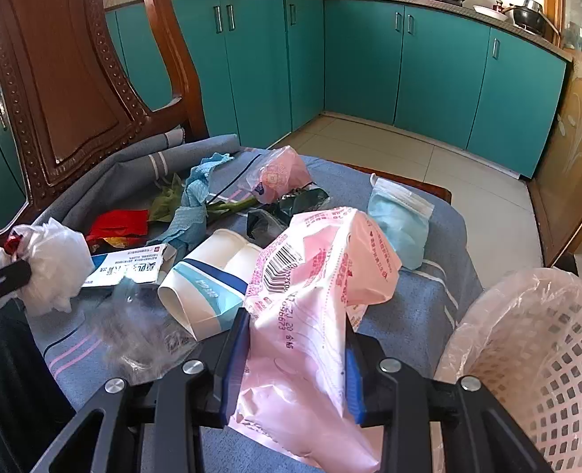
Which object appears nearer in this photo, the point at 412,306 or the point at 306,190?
the point at 412,306

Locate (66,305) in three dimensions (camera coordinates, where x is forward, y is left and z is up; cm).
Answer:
(14.5, 16.5, -4.8)

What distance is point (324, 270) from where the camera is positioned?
10.7 centimetres

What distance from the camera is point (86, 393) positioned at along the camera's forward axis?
14.9 cm

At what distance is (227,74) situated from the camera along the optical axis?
81.7 cm

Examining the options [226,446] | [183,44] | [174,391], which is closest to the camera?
[174,391]

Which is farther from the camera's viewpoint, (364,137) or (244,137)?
(364,137)

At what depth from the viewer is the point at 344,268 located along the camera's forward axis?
0.105 m

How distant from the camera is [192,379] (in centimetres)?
6.9

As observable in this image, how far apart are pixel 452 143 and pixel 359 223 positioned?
4.884 feet

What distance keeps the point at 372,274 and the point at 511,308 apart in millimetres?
127

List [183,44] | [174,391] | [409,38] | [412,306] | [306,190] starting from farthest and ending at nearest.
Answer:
[409,38] > [183,44] > [306,190] > [412,306] > [174,391]

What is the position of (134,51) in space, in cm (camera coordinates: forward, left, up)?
(49.6, 39.9, 47.8)

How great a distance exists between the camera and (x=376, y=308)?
201 millimetres

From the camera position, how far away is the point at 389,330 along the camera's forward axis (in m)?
0.185

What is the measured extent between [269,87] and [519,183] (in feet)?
4.509

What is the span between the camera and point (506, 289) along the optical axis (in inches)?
5.91

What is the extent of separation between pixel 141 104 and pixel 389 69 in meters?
1.295

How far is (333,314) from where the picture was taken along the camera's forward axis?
0.310 ft

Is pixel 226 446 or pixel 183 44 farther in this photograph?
pixel 183 44

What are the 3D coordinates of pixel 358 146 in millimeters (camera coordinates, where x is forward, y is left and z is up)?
(1287, -335, 453)

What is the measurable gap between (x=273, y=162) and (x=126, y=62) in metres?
0.601

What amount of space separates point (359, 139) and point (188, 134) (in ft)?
3.665
